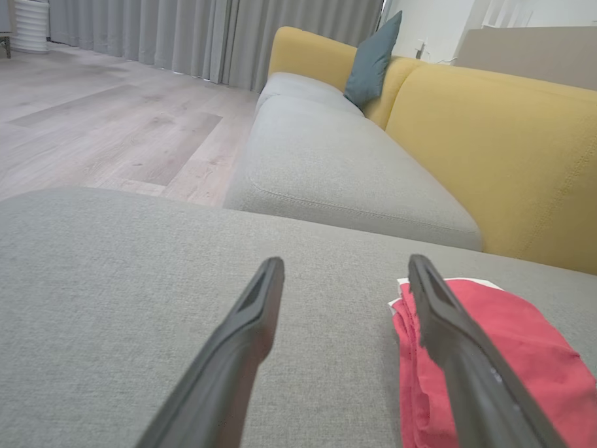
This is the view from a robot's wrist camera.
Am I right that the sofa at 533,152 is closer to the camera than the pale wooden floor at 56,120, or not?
yes

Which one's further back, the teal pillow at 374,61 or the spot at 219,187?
the teal pillow at 374,61

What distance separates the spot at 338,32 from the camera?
327 centimeters

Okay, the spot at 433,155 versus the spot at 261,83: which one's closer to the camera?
the spot at 433,155

